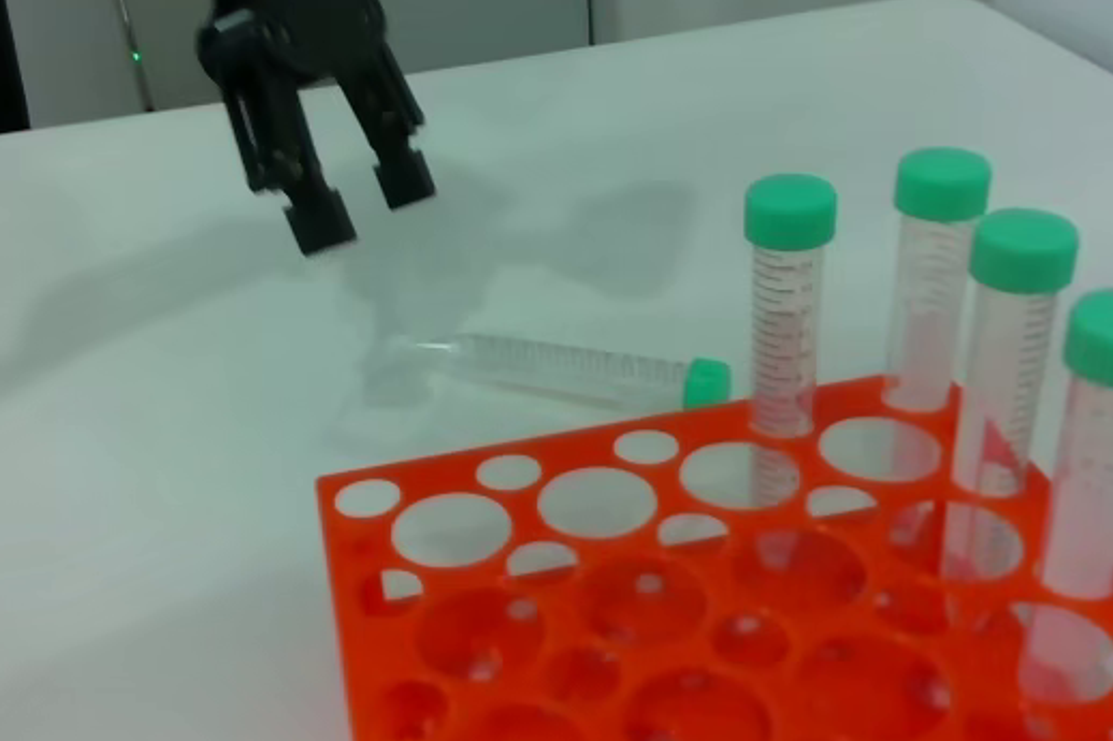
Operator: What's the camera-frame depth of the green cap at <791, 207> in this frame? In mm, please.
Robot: Close to 305 millimeters.
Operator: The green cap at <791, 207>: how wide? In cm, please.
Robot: Something like 2.0 centimeters.
